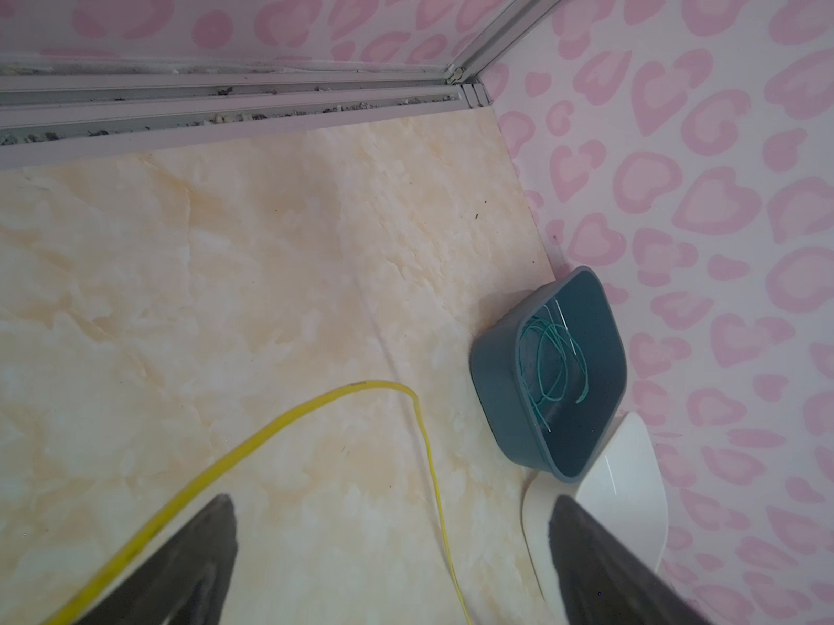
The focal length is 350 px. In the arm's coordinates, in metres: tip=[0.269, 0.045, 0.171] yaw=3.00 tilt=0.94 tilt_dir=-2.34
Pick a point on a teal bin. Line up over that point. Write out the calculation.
Teal bin: pixel (512, 374)
Where the gripper would land: (217, 458)
Gap right in the picture ≈ 0.227 m
Gap up in the picture ≈ 0.055 m
Picture right, in the arm's axes = (cos(yaw), sin(yaw)) = (cos(3.00), sin(3.00)) = (-0.990, 0.141)
Picture up, in the arm's axes = (-sin(yaw), cos(yaw)) = (-0.141, -0.990)
Move = gap right * picture right + gap up * picture up = 0.227 * (-0.990, 0.141) + 0.055 * (-0.141, -0.990) = (-0.232, -0.022) m
Goal = tip + move = (0.269, 0.045) + (-0.232, -0.022) = (0.037, 0.023) m
Length of the move = sqrt((-0.232)^2 + (-0.022)^2) = 0.233 m
Lined up before the move (within 0.02 m)? 0.233 >= 0.02, so no
